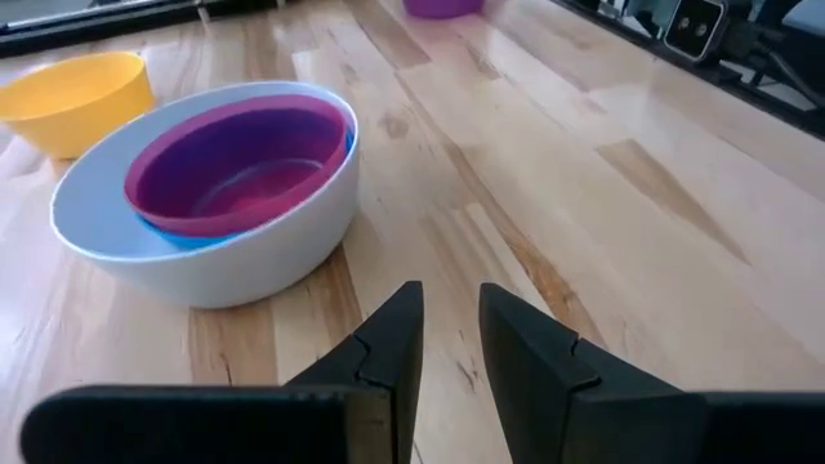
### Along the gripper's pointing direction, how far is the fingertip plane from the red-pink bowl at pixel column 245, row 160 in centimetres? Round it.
about 19 centimetres

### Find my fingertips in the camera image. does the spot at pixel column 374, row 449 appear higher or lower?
lower

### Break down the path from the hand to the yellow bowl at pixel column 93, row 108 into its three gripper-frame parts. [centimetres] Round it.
left 26 centimetres, up 4 centimetres and forward 24 centimetres

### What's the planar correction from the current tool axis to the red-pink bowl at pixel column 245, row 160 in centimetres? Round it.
left 13 centimetres and up 1 centimetre

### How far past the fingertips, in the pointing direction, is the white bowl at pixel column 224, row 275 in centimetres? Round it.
about 7 centimetres

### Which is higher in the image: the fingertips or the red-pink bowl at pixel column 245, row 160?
the red-pink bowl at pixel column 245, row 160

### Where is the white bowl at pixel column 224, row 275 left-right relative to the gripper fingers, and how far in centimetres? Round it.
left 10 centimetres

